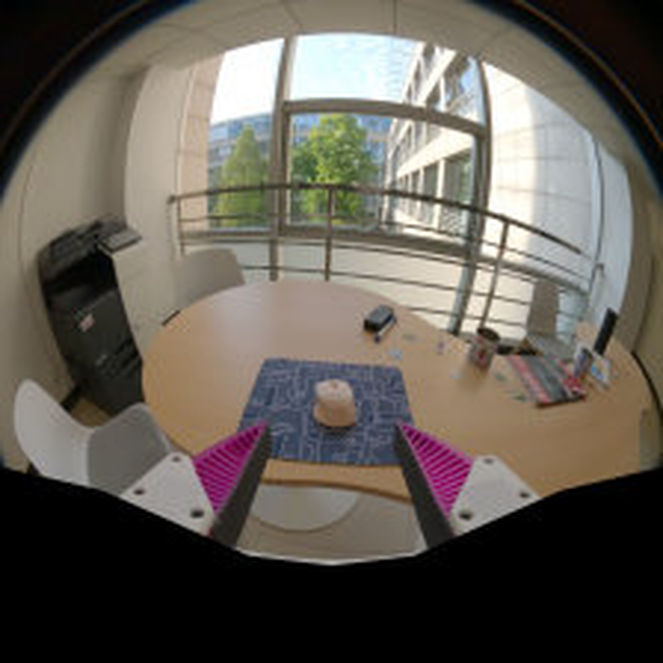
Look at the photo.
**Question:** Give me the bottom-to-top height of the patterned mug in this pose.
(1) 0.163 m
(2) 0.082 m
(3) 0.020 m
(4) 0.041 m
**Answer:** (2) 0.082 m

